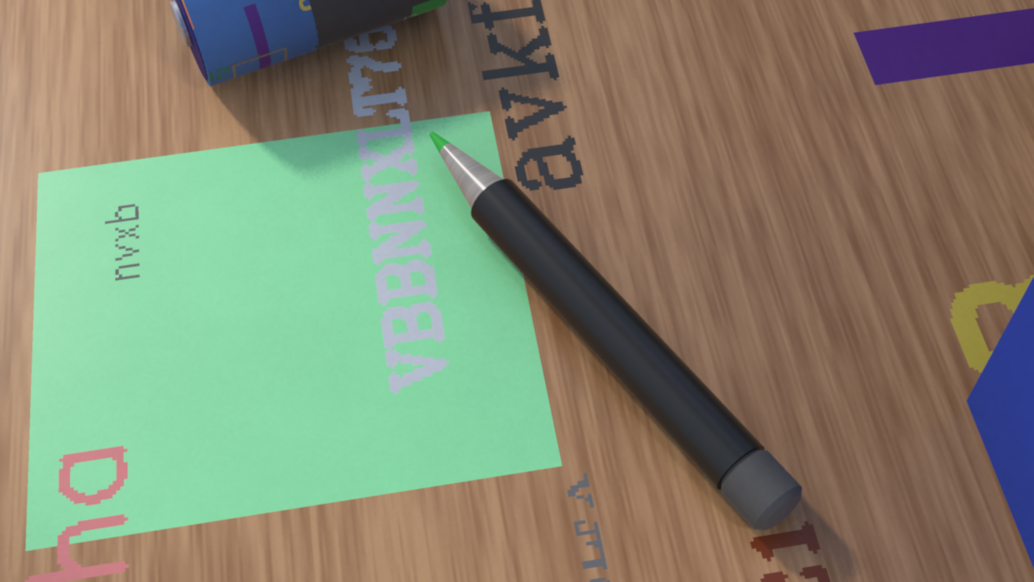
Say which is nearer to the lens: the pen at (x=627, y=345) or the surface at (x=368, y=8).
the pen at (x=627, y=345)
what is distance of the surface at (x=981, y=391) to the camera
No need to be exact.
222mm
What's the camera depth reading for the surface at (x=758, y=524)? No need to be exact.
212mm
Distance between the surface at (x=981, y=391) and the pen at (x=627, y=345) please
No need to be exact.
58mm
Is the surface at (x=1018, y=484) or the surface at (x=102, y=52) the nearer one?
the surface at (x=1018, y=484)
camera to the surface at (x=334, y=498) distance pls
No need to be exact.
222mm
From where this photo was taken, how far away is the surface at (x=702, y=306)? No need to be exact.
241mm
